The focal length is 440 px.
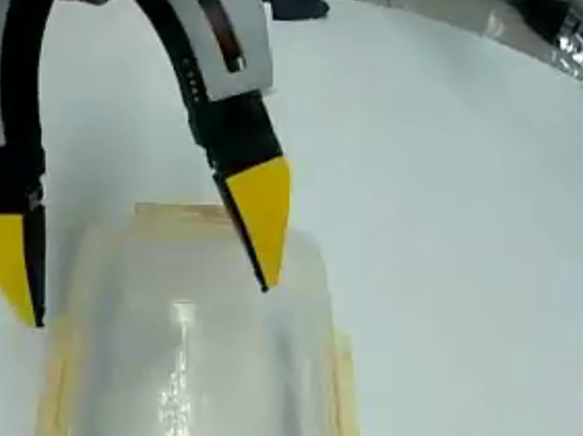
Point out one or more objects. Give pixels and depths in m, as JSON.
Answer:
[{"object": "side latch", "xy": [346, 410], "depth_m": 0.220}]

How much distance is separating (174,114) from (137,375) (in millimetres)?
221

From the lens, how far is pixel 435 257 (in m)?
0.314

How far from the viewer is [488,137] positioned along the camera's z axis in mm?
451

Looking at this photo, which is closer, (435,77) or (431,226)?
(431,226)

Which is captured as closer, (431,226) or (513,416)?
(513,416)

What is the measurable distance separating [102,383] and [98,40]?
0.372 metres

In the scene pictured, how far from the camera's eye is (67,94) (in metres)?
0.346

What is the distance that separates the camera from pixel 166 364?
216 mm

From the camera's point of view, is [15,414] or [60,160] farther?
[60,160]

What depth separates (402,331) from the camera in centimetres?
26.7

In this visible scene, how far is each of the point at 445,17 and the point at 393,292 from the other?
10.833ft

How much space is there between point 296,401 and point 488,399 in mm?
137

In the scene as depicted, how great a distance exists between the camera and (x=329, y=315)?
26.0 centimetres

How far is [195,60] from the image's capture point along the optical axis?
0.120 meters

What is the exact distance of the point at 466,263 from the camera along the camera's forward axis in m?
0.319

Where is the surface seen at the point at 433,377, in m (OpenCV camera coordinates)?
(0.094, 0.093, 0.252)

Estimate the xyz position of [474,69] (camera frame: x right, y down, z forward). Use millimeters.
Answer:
(274, -217, 567)
